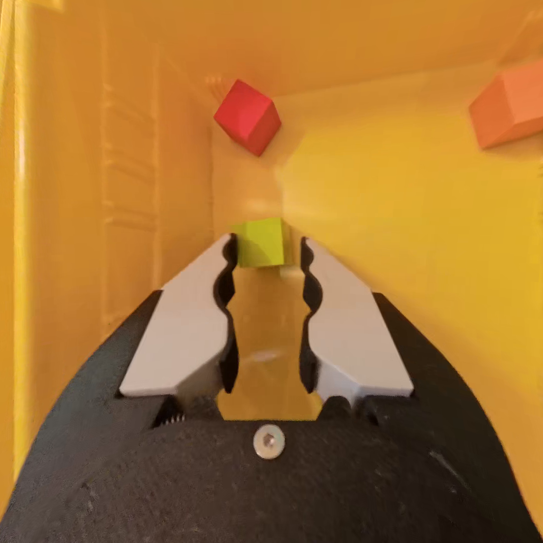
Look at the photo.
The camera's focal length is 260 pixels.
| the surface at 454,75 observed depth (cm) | 13.8 |
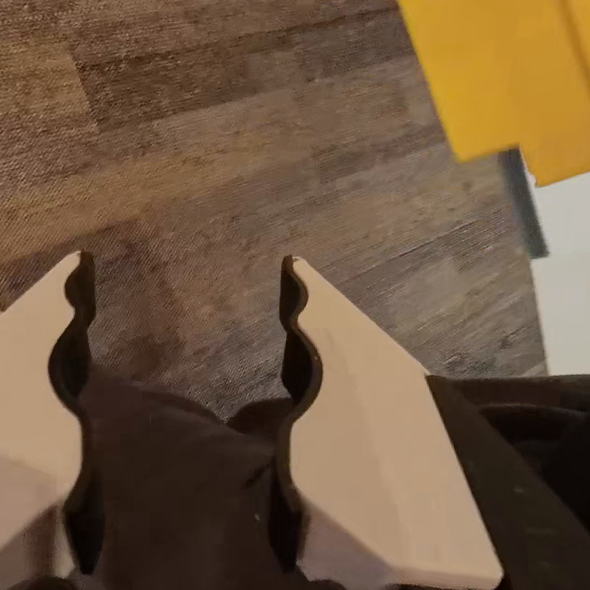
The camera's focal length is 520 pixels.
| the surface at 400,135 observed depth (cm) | 155.4 |
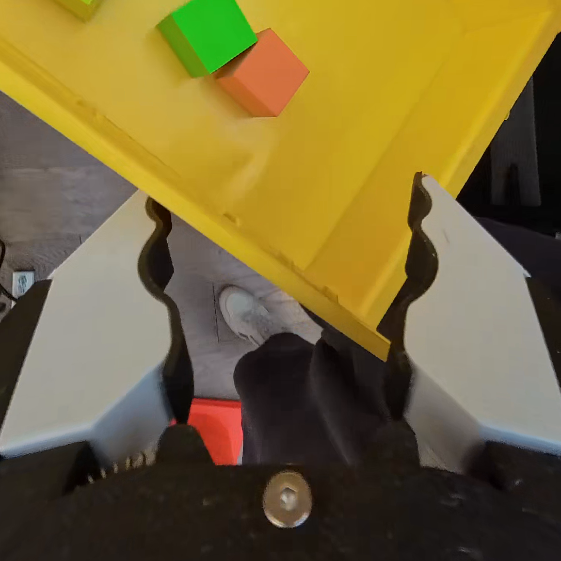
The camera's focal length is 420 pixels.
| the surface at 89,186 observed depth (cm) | 97.8 |
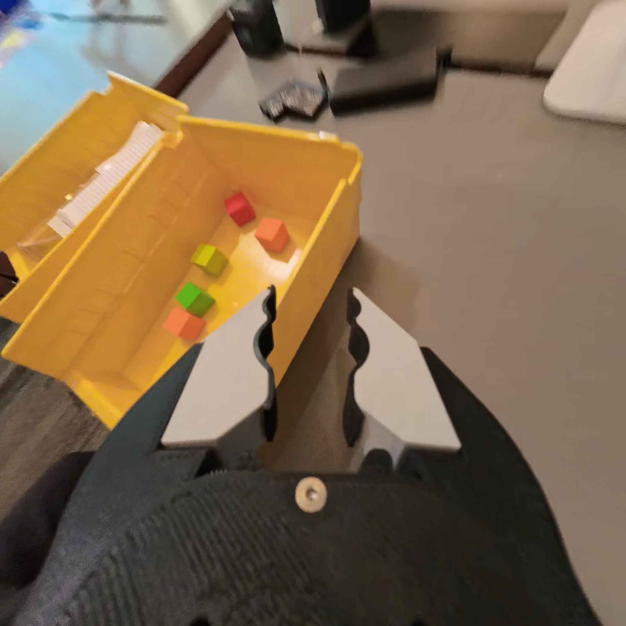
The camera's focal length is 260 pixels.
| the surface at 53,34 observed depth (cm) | 75.6 |
